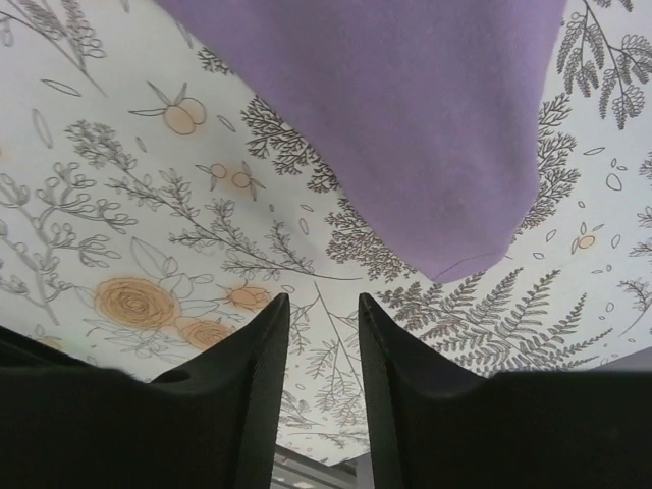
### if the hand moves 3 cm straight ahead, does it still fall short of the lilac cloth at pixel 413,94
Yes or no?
Yes.

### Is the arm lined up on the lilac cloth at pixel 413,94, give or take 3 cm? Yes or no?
No.

